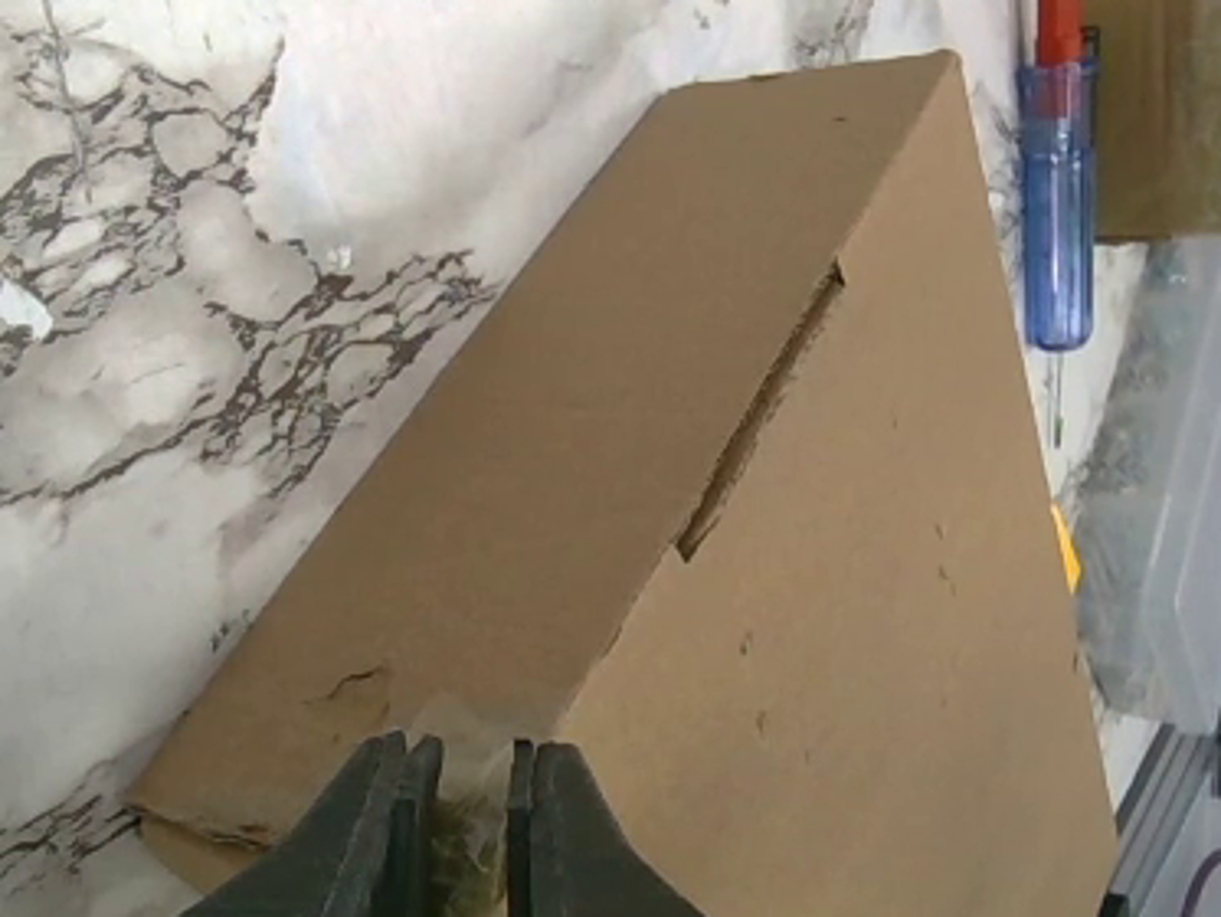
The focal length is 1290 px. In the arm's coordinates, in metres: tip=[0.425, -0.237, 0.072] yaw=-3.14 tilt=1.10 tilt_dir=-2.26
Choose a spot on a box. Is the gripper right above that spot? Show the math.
Box: at (708, 525)
Spot straight below the gripper: (259, 728)
Error right in the image ≈ 0.044 m
Error up in the image ≈ 0.027 m
Image right, in the arm's axes = (cos(yaw), sin(yaw)) = (cos(-3.14), sin(-3.14)) = (-1.000, -0.002)
Image up, in the arm's axes = (-sin(yaw), cos(yaw)) = (0.002, -1.000)
Move = error right · image right + error up · image up = 0.044 · (-1.000, -0.002) + 0.027 · (0.002, -1.000) = (-0.044, -0.027) m
Goal = tip + move = (0.425, -0.237) + (-0.044, -0.027) = (0.381, -0.264) m
Length of the move = √((-0.044)² + (-0.027)²) = 0.052 m
Lined up (within 0.02 m)? 0.052 ≥ 0.02, so no
